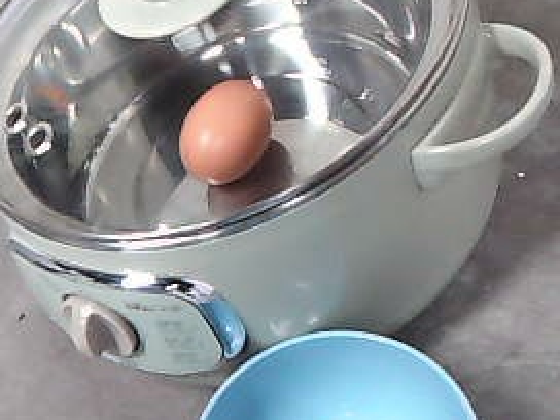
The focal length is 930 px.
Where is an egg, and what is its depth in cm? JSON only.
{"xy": [227, 122], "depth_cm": 45.0}
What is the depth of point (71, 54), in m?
0.472
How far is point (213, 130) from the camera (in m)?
0.451
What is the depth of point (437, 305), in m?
0.457
